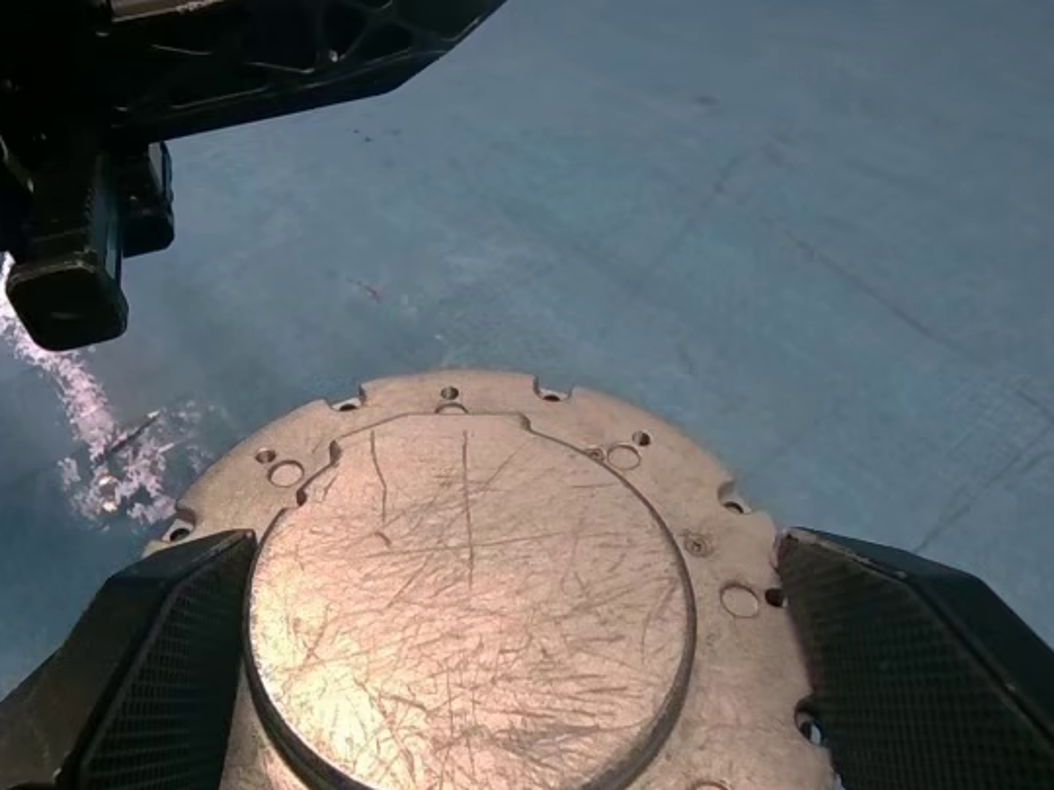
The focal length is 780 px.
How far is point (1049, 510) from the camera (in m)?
0.152
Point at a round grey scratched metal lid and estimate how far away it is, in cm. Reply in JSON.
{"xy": [524, 687], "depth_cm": 8.4}
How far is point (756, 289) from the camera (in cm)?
20.0
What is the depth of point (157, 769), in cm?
7.0
